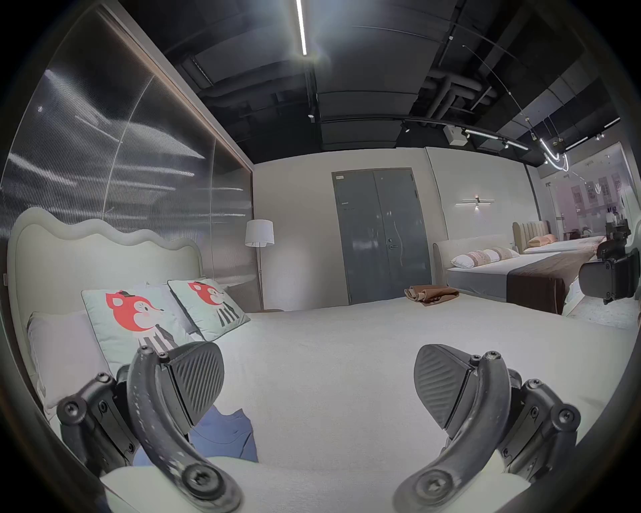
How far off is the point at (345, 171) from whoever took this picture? about 10 feet
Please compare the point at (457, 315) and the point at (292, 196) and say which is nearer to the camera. the point at (457, 315)
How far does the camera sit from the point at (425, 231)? about 9 feet
